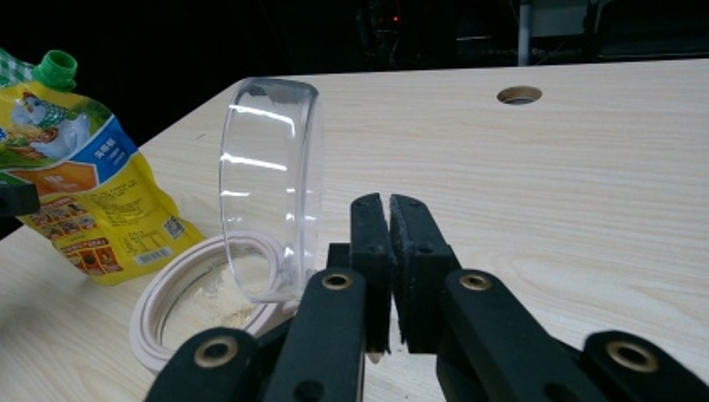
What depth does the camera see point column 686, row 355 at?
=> Around 18.9 cm.
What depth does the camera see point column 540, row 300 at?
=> Around 23.0 cm.
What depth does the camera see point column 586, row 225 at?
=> Around 26.6 cm.
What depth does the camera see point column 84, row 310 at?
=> Around 32.3 cm.
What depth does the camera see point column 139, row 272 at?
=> Around 33.6 cm.
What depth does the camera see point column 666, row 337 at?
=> Around 19.7 cm.
